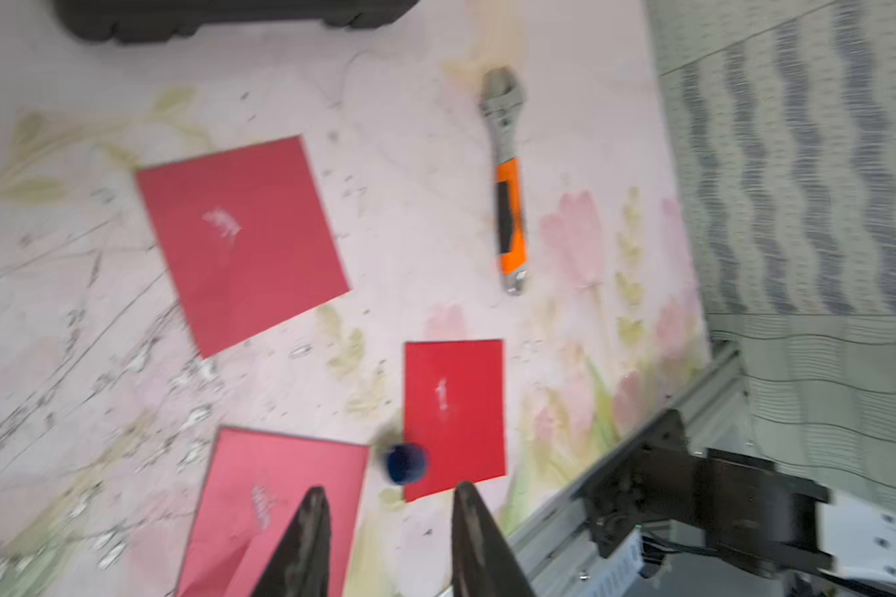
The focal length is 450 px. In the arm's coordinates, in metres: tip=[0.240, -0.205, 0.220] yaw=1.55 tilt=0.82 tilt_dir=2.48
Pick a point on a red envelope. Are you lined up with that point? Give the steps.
Red envelope: pixel (233, 206)
Where the gripper would land if lowered straight down: (200, 397)
Error right in the picture ≈ 0.012 m
Error up in the picture ≈ 0.109 m
Picture right, in the arm's axes = (cos(yaw), sin(yaw)) = (cos(1.55), sin(1.55)) = (0.021, 1.000)
Picture up, in the arm's axes = (-sin(yaw), cos(yaw)) = (-1.000, 0.021)
Move = error right × picture right + error up × picture up = 0.012 × (0.021, 1.000) + 0.109 × (-1.000, 0.021) = (-0.109, 0.014) m
Target = tip + move = (0.240, -0.205) + (-0.109, 0.014) = (0.131, -0.191) m
Distance to move = √((-0.109)² + 0.014²) = 0.110 m
Lined up (within 0.02 m)? 0.110 ≥ 0.02, so no
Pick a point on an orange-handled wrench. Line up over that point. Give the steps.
Orange-handled wrench: pixel (501, 89)
Where the gripper would land if lowered straight down: (200, 397)
Error right in the picture ≈ 0.247 m
Error up in the picture ≈ 0.247 m
Picture right, in the arm's axes = (cos(yaw), sin(yaw)) = (cos(1.55), sin(1.55)) = (0.021, 1.000)
Picture up, in the arm's axes = (-sin(yaw), cos(yaw)) = (-1.000, 0.021)
Move = error right × picture right + error up × picture up = 0.247 × (0.021, 1.000) + 0.247 × (-1.000, 0.021) = (-0.242, 0.252) m
Target = tip + move = (0.240, -0.205) + (-0.242, 0.252) = (-0.002, 0.047) m
Distance to move = √((-0.242)² + 0.252²) = 0.349 m
Lined up before the move (within 0.02 m)? 0.349 ≥ 0.02, so no
